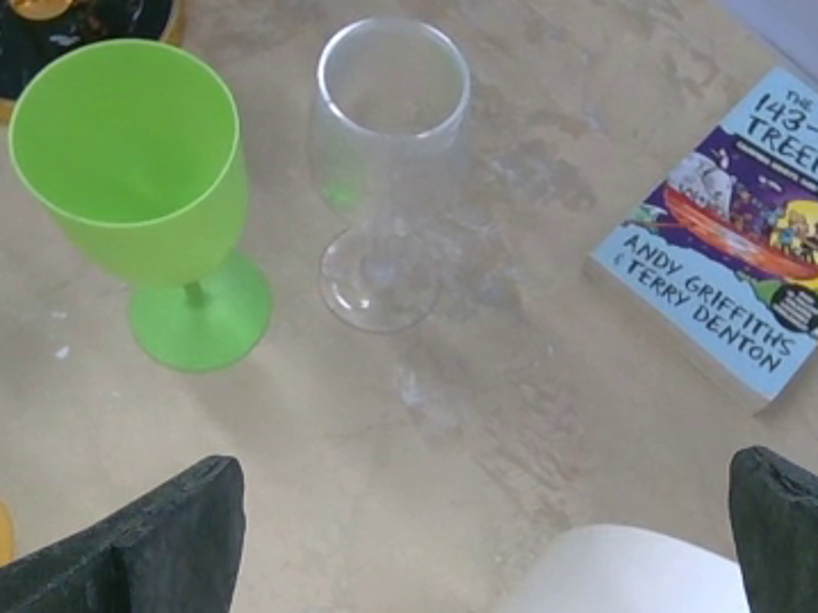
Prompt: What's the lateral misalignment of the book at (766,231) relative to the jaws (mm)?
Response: Right 168 mm

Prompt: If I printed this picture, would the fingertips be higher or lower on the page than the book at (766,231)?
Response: Lower

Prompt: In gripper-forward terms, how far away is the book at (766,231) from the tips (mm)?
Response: 312 mm

